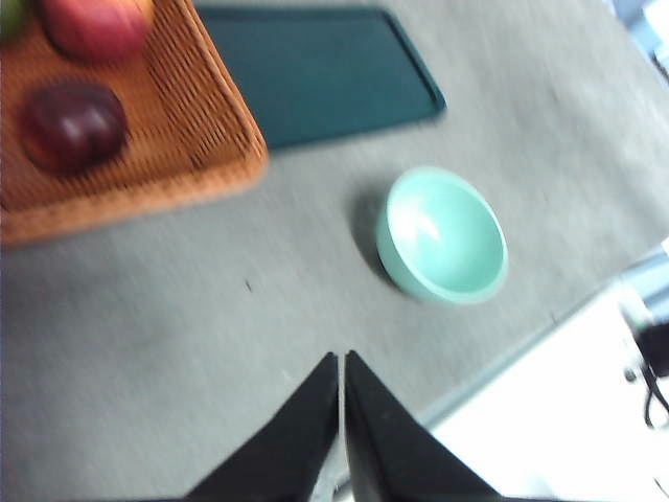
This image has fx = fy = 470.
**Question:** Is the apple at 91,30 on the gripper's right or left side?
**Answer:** That's left.

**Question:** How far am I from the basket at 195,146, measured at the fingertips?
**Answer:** Around 28.9 centimetres to the basket at 195,146.

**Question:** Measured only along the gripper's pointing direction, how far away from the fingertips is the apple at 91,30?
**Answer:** That'd be 24.1 centimetres.

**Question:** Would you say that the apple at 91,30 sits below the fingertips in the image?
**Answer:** No.

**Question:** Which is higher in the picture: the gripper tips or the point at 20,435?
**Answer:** In the picture, the gripper tips appear higher than the point at 20,435.

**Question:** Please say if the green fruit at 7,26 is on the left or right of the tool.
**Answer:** Left for the green fruit at 7,26.

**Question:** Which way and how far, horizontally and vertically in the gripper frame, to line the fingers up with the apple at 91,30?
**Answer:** You'd move 16.7 centimetres left and 9.7 centimetres up.

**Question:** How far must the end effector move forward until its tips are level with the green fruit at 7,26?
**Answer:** About 23.6 centimetres.

